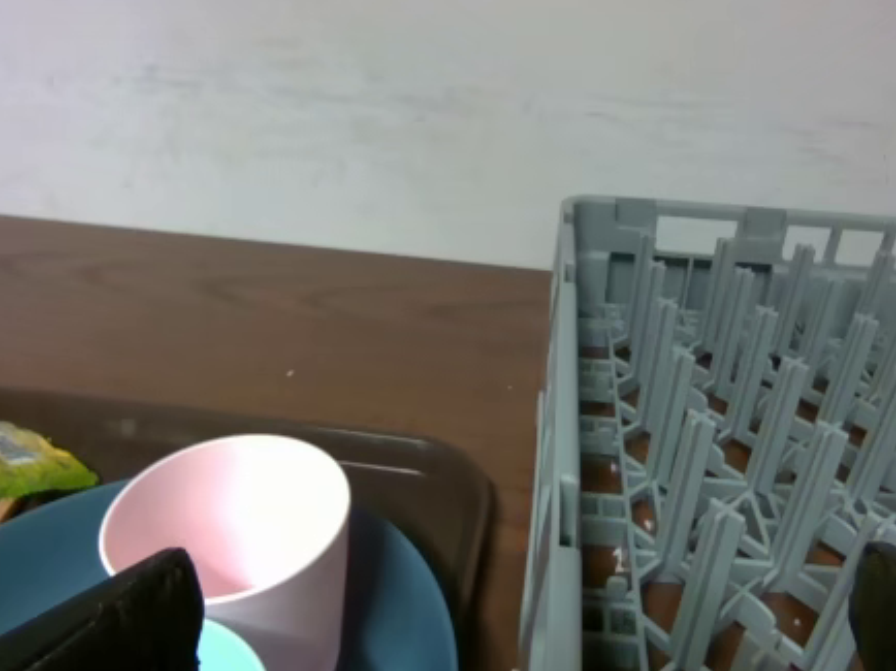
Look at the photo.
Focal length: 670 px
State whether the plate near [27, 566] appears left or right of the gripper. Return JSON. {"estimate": "left"}
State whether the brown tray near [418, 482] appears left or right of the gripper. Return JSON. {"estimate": "left"}
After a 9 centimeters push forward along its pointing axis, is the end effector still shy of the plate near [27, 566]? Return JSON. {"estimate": true}
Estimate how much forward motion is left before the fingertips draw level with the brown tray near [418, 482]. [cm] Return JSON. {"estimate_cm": 22.6}
